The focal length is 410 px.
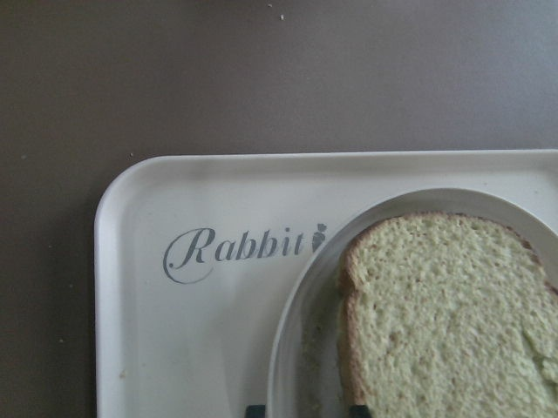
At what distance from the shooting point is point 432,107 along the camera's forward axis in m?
0.26

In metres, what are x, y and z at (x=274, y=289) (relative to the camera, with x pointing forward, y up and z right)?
(0.210, -0.040, -0.003)

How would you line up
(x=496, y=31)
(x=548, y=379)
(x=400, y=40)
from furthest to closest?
(x=496, y=31)
(x=400, y=40)
(x=548, y=379)

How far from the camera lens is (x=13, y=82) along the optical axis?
20.2cm

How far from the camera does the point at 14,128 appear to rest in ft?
0.65

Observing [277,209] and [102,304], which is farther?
[277,209]

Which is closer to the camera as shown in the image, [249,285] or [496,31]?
[249,285]

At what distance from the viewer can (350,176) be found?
233 millimetres

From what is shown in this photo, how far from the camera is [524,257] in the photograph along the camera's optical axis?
0.20 meters

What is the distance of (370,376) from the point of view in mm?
169

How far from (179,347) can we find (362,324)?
0.287ft

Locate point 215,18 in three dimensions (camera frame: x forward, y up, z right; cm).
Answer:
(23.6, 11.3, -3.7)

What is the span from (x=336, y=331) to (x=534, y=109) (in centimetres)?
21.4

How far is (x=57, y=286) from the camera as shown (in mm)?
188

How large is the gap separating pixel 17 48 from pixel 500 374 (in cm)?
27.9

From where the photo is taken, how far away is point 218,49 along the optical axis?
233mm

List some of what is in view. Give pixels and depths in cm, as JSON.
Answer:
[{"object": "sandwich", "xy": [453, 313], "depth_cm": 18.3}, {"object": "tray", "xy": [175, 340], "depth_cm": 19.5}]

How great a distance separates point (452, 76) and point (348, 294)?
6.90 inches
